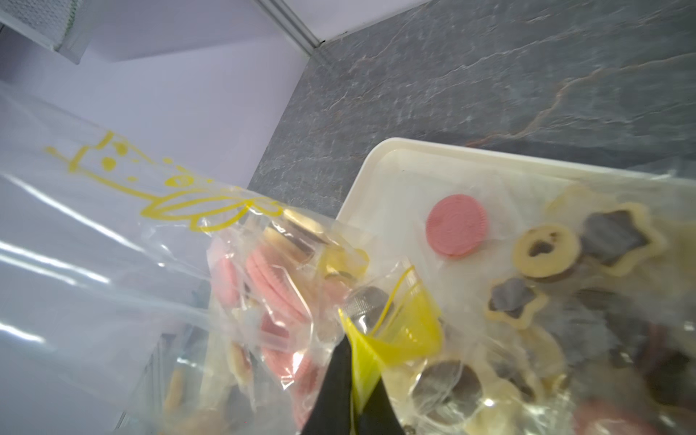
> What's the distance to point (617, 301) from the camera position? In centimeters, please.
It's roughly 10.0 cm from the lens.
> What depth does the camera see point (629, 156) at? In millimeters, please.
Looks like 137 mm.
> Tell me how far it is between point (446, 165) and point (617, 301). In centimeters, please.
Close to 12.8 cm.
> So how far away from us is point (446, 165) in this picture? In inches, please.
About 8.0 in from the camera.
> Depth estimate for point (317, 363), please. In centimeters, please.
The camera is 7.8 cm from point (317, 363).
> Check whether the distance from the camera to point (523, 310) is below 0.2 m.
yes
